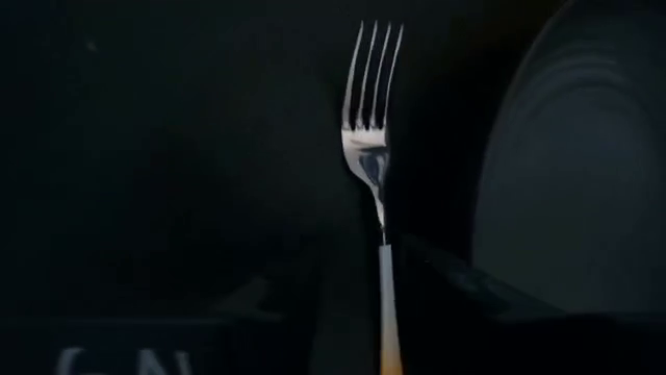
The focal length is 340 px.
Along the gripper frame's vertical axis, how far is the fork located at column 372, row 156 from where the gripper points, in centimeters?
2.3 centimeters up.

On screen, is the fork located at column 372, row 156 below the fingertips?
No.

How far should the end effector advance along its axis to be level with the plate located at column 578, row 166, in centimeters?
About 8.0 centimeters.

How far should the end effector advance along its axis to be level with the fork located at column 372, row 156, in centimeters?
About 3.0 centimeters.

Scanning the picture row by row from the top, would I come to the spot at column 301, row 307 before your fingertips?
No.

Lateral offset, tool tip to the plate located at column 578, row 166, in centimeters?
12.2 centimeters right.

